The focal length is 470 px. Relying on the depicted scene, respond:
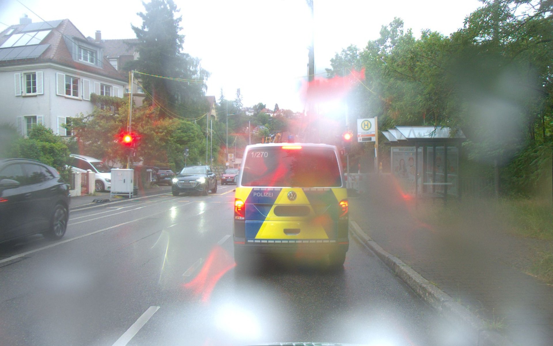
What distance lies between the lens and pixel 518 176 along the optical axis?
64.2ft

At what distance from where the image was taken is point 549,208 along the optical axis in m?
13.4

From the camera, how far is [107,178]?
2636 centimetres

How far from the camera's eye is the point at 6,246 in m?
7.73

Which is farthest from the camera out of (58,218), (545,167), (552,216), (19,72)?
(19,72)

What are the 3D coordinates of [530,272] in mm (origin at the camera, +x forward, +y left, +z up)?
(6383, -3426, -1337)

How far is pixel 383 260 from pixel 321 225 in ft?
5.66

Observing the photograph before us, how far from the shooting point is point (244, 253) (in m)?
7.04

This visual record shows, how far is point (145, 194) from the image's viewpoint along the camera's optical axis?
25783mm

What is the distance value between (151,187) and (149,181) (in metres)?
0.41

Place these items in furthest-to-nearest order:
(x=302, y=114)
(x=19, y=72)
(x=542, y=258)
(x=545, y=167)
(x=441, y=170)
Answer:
(x=302, y=114) → (x=19, y=72) → (x=441, y=170) → (x=545, y=167) → (x=542, y=258)

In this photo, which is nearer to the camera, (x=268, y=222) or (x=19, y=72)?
(x=268, y=222)

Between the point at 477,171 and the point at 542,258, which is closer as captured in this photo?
the point at 542,258

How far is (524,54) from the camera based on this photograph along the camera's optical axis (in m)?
12.0

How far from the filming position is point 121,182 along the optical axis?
2256cm

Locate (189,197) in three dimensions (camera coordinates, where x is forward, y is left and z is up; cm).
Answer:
(2345, 461, -133)

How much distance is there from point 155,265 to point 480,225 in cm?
775

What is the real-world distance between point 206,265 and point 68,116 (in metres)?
31.7

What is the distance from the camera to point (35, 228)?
8883mm

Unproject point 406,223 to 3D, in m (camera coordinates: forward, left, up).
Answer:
(12.54, -3.38, -1.36)

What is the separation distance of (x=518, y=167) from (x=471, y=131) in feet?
14.6

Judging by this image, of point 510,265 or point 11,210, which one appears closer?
point 510,265

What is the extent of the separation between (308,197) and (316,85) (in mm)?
52180
